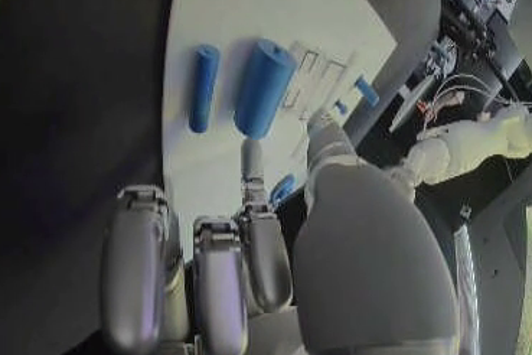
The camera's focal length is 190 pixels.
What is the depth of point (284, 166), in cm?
35.4
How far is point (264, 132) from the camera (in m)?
0.159
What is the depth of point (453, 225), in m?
2.397
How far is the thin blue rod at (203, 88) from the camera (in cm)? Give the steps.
Actual span: about 5.0 cm
Edges: (199, 133), (208, 46)
Span in pixels = sqrt((208 - 199)^2 + (133 - 46)^2) = 87 px
Depth = focal length * actual span / span in pixels = 190 * 5.0 / 87 = 10.9 cm
